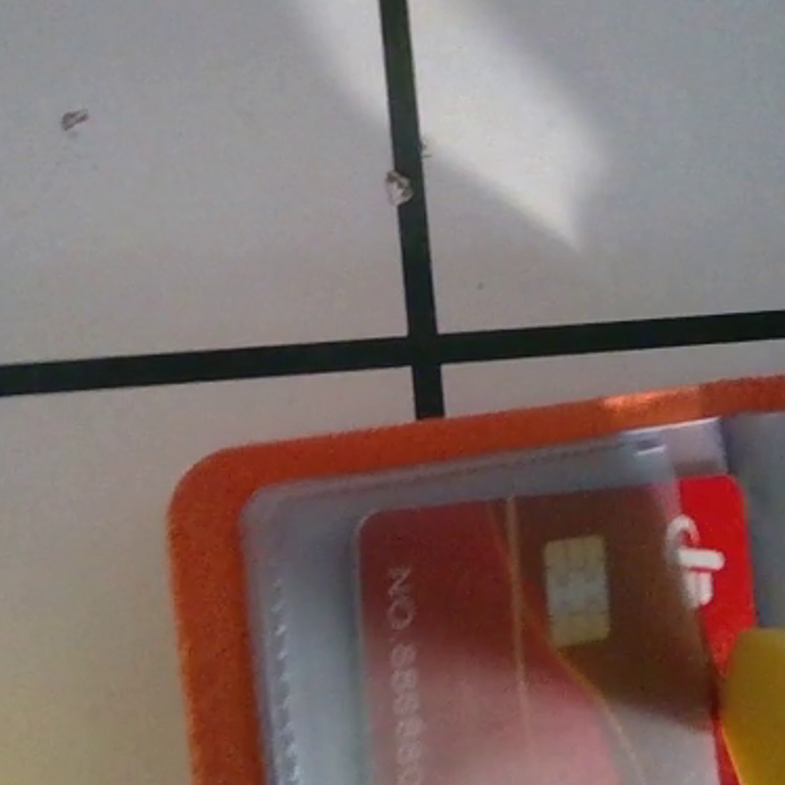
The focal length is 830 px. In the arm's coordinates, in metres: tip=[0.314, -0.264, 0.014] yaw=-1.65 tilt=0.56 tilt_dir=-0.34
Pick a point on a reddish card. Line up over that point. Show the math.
Reddish card: pixel (538, 697)
Spot straight below the gripper: (310, 670)
Offset right in the image ≈ 0.021 m
Offset up in the image ≈ 0.001 m
Image right, in the arm's axes = (cos(yaw), sin(yaw)) = (cos(-1.65), sin(-1.65)) = (-0.079, -0.997)
Image up, in the arm's axes = (-sin(yaw), cos(yaw)) = (0.997, -0.079)
Move = offset right × image right + offset up × image up = 0.021 × (-0.079, -0.997) + 0.001 × (0.997, -0.079) = (-0.001, -0.021) m
New position = tip + move = (0.314, -0.264) + (-0.001, -0.021) = (0.313, -0.285) m
Length of the move = √((-0.001)² + (-0.021)²) = 0.021 m
Lined up before moving (within 0.02 m)? 0.021 ≥ 0.02, so no
